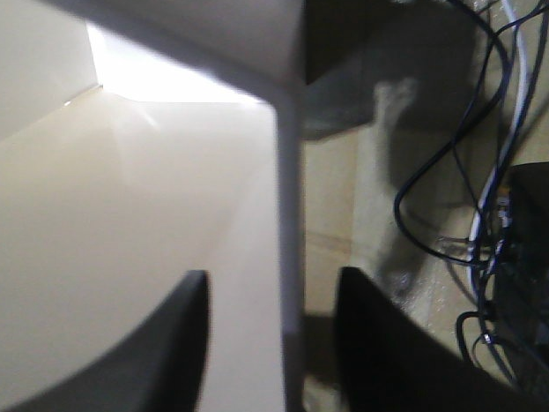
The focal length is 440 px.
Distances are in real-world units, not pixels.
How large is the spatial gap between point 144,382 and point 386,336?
4.4 cm

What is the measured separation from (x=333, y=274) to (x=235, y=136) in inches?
12.59

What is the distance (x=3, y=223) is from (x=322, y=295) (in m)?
0.493

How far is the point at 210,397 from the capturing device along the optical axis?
225 mm

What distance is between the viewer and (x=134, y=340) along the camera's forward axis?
7.5cm

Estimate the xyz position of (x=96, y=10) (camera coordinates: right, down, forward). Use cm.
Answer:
(-3.7, -4.0, 8.9)

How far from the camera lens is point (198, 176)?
1.192ft

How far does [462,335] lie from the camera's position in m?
0.601

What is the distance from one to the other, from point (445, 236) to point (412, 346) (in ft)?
1.897

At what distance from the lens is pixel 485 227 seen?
0.571m

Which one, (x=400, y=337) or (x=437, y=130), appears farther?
(x=437, y=130)

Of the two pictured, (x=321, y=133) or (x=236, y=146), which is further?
(x=321, y=133)

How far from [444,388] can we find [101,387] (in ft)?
0.166

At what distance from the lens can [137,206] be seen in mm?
324

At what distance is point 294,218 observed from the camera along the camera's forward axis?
108mm

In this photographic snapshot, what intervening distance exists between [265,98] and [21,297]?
8.40 inches

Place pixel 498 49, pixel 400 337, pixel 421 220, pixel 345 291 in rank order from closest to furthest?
pixel 400 337, pixel 345 291, pixel 498 49, pixel 421 220

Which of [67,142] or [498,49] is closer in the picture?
[67,142]

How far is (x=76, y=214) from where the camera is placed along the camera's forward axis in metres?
0.313

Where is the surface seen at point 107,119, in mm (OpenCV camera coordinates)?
(-177, -92, 461)

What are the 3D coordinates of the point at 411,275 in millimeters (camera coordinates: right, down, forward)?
(206, 104, 658)

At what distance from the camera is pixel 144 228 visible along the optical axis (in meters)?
0.301

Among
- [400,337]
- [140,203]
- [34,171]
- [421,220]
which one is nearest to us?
[400,337]
